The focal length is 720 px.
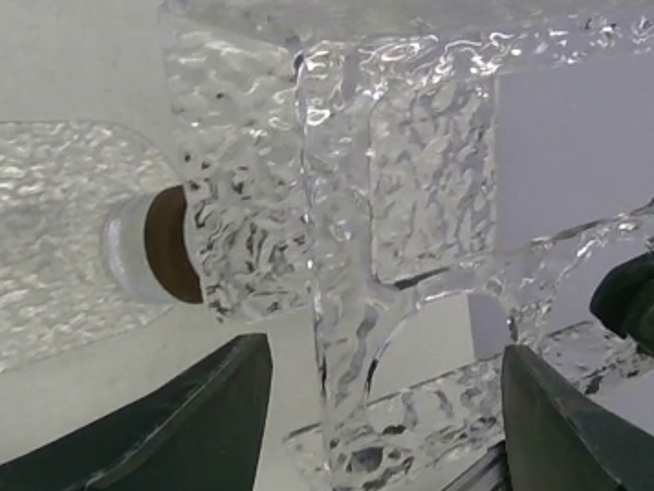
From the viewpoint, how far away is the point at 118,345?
1.343 feet

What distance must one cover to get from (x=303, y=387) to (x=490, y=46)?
0.442m

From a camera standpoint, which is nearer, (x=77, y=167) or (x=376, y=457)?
(x=376, y=457)

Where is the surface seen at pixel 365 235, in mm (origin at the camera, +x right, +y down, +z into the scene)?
(7, -2, 124)

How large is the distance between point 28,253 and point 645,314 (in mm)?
305

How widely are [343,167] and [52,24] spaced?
1.102ft

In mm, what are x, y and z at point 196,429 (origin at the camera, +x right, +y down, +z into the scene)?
(-19, 27, 105)

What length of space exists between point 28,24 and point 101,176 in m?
0.084

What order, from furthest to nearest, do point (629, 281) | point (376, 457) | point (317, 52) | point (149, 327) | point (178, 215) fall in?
point (149, 327) > point (178, 215) > point (629, 281) > point (376, 457) > point (317, 52)

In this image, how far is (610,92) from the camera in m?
0.721

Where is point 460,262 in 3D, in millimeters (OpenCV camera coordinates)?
(26, 3, 136)

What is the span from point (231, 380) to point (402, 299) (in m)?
0.033

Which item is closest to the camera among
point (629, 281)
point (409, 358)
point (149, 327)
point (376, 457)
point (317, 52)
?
point (317, 52)

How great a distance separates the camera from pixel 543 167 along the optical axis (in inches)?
30.27

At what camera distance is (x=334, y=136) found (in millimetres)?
115

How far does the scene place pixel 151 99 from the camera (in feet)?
1.477

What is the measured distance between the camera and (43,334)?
373mm

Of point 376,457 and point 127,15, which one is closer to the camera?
point 376,457

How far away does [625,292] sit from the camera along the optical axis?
0.549 ft

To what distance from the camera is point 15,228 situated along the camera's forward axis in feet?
1.210

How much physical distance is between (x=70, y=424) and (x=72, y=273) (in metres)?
0.077

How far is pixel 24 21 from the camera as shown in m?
0.388

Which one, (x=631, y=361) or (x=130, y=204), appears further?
(x=130, y=204)
